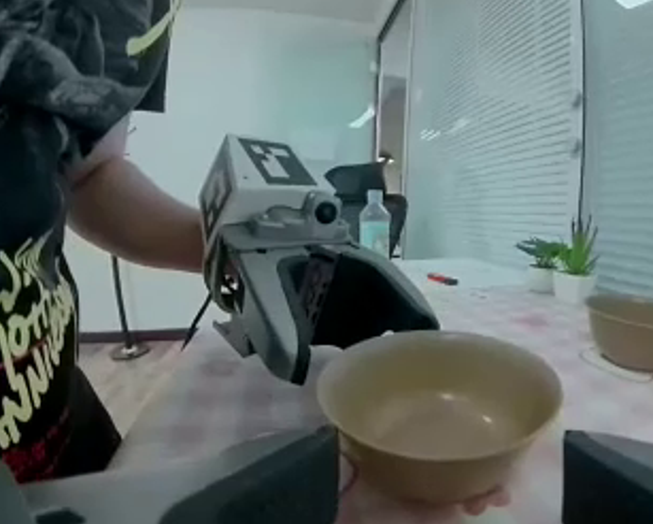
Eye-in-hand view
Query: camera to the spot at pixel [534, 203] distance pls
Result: 61.5 centimeters or so.
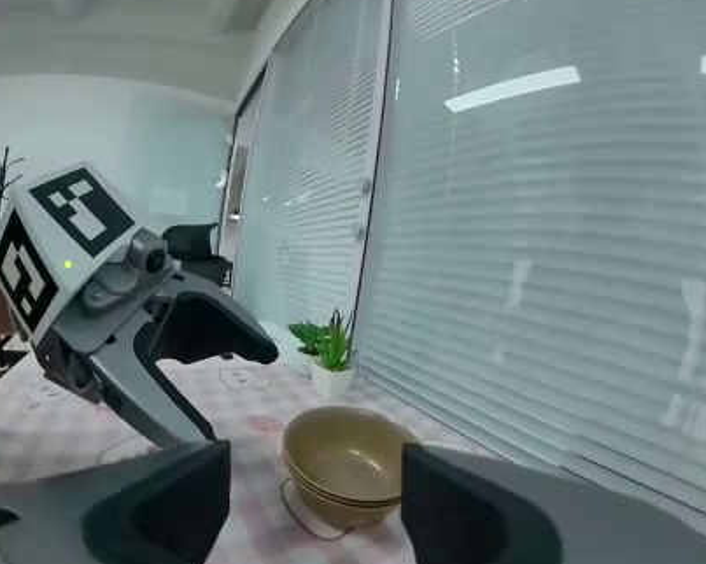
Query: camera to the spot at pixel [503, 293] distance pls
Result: 34.0 centimeters or so.
